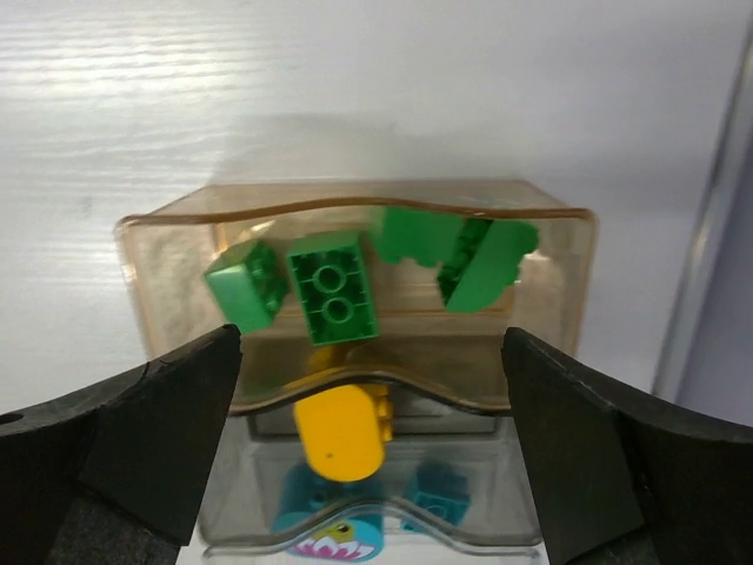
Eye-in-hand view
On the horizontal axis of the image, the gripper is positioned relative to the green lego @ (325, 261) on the right.
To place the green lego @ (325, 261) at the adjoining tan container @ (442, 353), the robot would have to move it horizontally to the right in the image.
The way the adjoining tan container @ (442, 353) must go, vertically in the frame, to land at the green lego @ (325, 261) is up.
